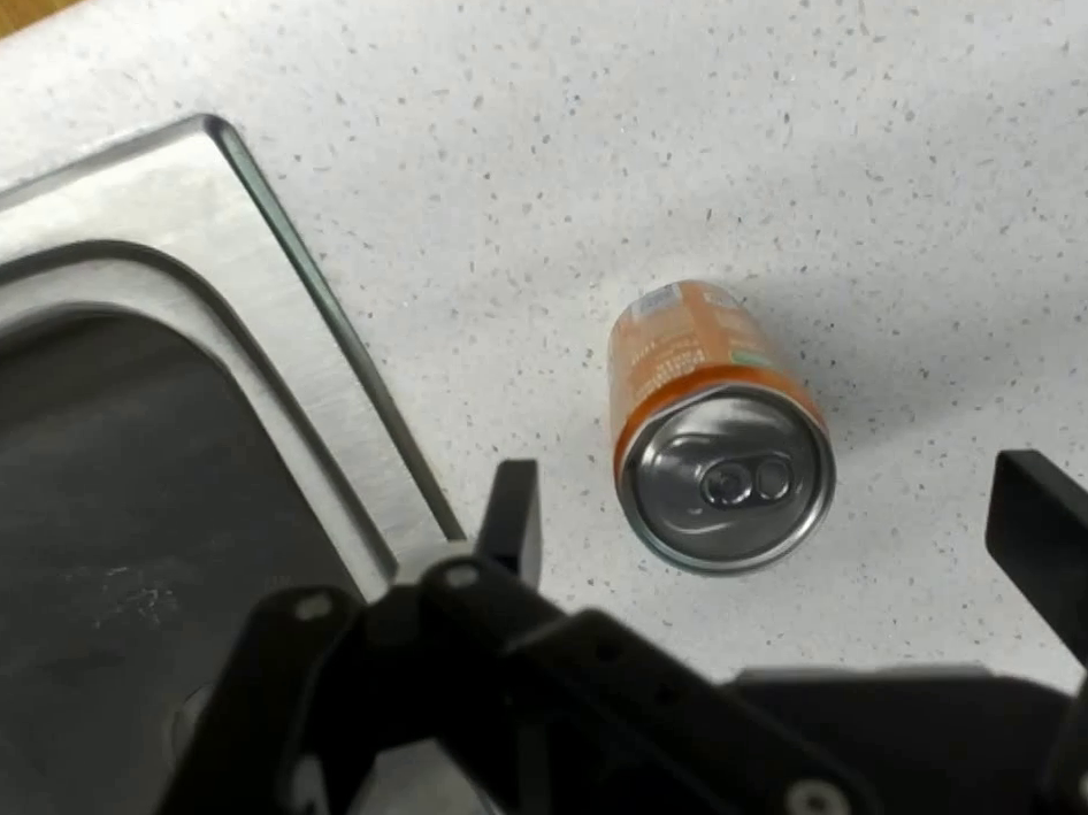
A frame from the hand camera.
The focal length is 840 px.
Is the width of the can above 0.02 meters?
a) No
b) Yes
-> b) Yes
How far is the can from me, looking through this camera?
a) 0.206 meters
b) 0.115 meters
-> a) 0.206 meters
